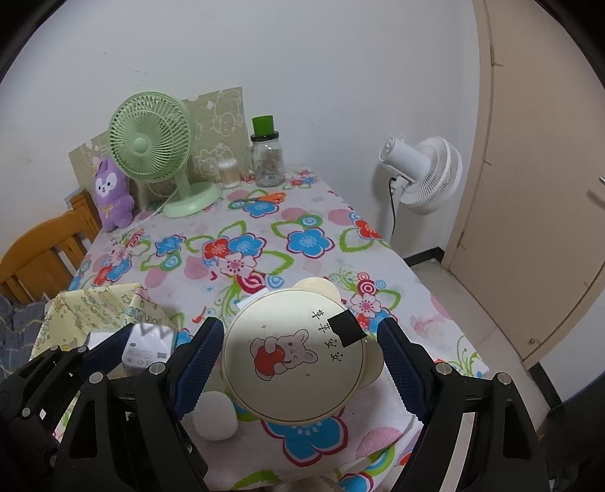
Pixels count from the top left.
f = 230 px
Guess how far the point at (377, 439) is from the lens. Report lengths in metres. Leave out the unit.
0.165
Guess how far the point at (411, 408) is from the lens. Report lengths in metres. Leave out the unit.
0.067
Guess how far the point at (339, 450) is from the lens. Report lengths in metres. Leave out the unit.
0.162
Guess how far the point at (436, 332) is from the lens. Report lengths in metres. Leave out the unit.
0.246
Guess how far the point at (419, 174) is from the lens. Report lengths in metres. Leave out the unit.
0.639
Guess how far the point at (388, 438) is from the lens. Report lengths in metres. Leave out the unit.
0.164
